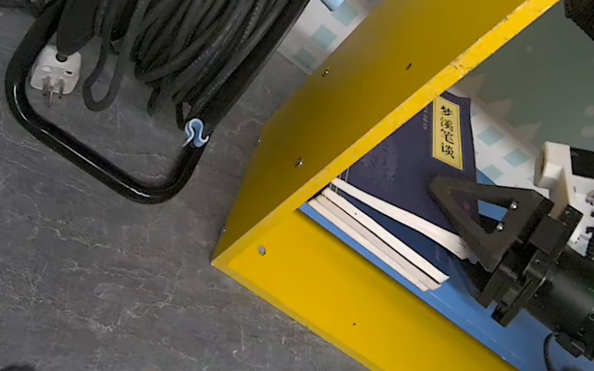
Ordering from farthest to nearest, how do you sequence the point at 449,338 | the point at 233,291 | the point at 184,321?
the point at 449,338
the point at 233,291
the point at 184,321

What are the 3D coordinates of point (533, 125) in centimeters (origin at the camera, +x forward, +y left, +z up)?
(79.2, -36.4, 9.1)

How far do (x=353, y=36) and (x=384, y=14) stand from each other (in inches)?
2.07

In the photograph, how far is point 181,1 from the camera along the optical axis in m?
0.367

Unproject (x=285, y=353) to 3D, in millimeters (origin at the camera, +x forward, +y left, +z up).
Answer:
(521, 11, -147)

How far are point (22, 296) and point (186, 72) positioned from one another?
7.97 inches

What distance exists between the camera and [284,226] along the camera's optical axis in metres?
0.576

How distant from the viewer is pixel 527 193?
15.45 inches

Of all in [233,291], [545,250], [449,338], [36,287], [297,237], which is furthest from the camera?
[449,338]

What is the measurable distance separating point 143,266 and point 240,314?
0.341ft

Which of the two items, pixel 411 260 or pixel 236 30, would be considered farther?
pixel 411 260

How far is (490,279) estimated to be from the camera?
39.4 cm

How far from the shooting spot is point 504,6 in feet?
0.931

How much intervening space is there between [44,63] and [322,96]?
0.255 metres

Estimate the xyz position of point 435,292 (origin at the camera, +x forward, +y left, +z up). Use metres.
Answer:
(0.464, -0.119, -0.083)

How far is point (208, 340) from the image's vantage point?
1.571 feet

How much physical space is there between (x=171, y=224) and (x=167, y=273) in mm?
46

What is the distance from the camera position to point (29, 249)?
0.416m

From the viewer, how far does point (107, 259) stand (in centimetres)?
45.0

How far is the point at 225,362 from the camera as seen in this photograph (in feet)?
1.571

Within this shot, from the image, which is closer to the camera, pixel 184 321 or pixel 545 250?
pixel 545 250

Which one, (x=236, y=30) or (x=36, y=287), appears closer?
(x=236, y=30)

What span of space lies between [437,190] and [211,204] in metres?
0.237
